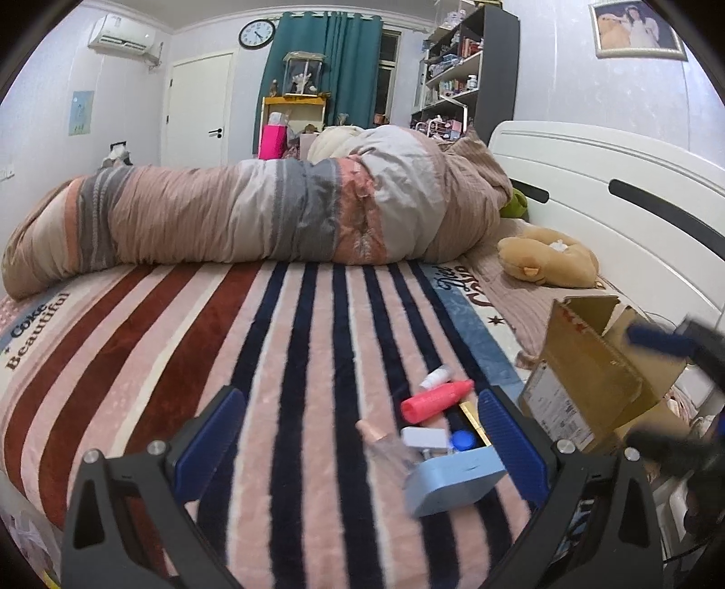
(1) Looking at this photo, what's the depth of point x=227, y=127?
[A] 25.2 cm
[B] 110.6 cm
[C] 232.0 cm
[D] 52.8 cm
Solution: [C] 232.0 cm
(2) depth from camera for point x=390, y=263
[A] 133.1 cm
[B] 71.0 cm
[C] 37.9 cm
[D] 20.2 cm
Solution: [B] 71.0 cm
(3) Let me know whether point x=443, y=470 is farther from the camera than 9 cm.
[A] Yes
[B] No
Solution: [A] Yes
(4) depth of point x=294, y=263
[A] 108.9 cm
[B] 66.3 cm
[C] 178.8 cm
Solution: [B] 66.3 cm
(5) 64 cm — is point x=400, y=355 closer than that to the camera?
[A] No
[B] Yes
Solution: [B] Yes
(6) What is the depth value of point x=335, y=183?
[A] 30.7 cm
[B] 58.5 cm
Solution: [B] 58.5 cm
